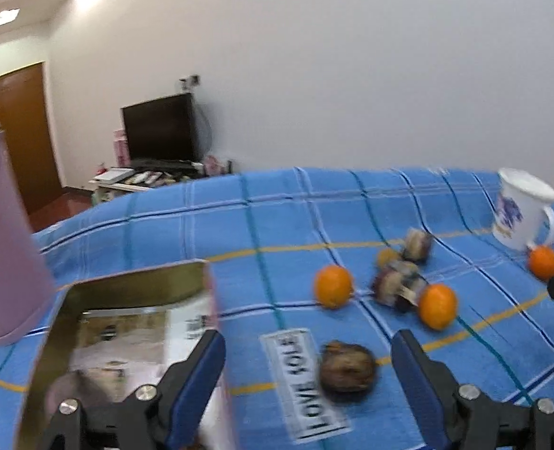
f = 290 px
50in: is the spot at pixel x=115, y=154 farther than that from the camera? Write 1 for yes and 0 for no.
1
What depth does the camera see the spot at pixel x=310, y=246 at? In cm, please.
Approximately 31.9cm.
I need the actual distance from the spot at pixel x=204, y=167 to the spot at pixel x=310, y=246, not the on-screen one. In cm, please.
About 140.6cm, straight-line.
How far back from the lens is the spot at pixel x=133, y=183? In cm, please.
Looks like 178.9cm.
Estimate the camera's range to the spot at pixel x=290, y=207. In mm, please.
It's 358mm away.
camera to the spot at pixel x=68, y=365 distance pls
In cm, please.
Its depth is about 18.3cm.
